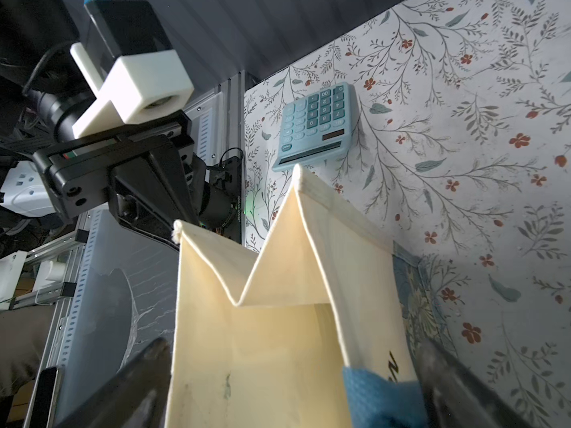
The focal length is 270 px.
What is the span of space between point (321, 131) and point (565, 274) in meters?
0.304

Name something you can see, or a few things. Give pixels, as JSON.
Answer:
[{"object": "blue strap", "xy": [379, 400]}]

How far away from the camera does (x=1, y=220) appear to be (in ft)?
1.168

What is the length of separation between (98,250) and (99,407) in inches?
29.14

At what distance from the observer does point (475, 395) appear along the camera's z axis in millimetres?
69

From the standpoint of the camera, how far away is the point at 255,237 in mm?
434

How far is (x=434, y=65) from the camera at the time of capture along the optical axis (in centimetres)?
35.4

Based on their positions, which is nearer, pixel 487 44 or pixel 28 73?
pixel 28 73

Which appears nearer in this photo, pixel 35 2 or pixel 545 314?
pixel 35 2

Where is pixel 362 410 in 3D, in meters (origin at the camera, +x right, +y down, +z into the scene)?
(0.021, 0.050, 0.076)

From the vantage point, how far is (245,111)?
0.543 metres

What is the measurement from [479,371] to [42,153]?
0.370 m

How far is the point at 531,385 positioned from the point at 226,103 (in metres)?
0.609

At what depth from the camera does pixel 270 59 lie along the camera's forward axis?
21.83 inches

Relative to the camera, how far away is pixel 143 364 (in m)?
0.080

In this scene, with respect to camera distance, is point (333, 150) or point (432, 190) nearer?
point (432, 190)

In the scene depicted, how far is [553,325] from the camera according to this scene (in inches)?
9.05

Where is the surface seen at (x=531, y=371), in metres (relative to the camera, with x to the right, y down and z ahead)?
(0.213, 0.126, 0.230)
